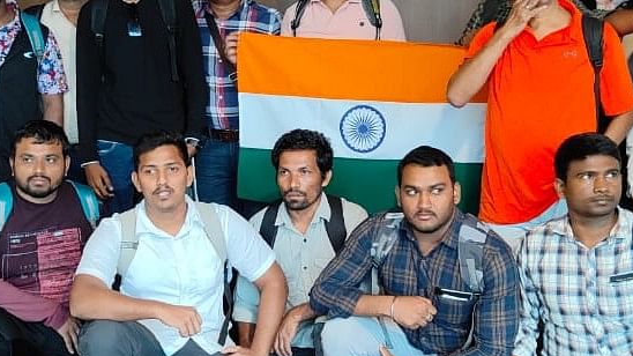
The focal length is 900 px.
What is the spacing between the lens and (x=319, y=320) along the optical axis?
3061mm

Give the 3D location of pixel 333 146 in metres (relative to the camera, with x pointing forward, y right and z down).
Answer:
(3.71, 0.07, -0.13)

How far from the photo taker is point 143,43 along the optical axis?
11.4ft

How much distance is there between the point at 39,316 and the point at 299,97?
137cm

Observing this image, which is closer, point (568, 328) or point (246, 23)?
point (568, 328)

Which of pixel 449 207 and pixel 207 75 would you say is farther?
pixel 207 75

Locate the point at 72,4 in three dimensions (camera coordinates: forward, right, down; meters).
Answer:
(3.85, -1.07, -0.76)

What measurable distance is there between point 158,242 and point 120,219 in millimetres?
147

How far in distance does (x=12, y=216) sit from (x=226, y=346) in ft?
2.90

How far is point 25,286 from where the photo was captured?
306cm

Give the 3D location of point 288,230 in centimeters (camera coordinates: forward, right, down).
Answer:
(321, -10, 19)

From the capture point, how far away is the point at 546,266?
2.75 meters

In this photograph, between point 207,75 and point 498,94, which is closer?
point 498,94

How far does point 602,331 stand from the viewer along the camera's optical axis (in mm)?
2708

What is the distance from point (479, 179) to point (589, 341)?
1073 mm

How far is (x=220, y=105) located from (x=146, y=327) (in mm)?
1156

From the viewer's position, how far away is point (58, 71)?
3525mm

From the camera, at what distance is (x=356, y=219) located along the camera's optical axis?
3.22 m

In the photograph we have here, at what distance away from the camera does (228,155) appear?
12.2 ft

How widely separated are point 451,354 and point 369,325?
10.5 inches

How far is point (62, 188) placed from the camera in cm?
318
